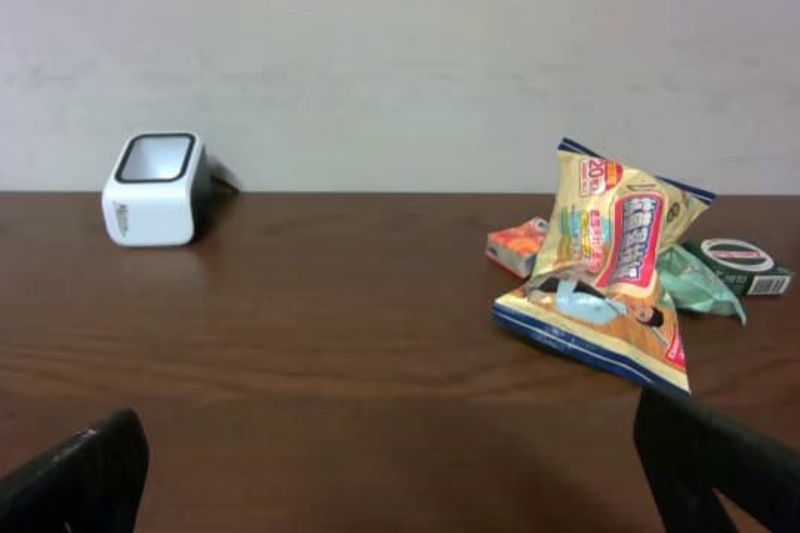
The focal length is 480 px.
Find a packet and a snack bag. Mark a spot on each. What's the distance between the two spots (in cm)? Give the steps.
Packet: at (698, 290), depth: about 37.7 cm
Snack bag: at (593, 305), depth: about 32.4 cm
Gap in the image plane: about 10.9 cm
Depth gap = 37.7 - 32.4 = 5.3 cm
Straight-line distance = sqrt(gap in the image plane^2 + depth gap^2) = sqrt(10.9^2 + 5.3^2) = 12.1 cm
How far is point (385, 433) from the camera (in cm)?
29.8
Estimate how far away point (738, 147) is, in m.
0.584
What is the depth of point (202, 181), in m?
0.535
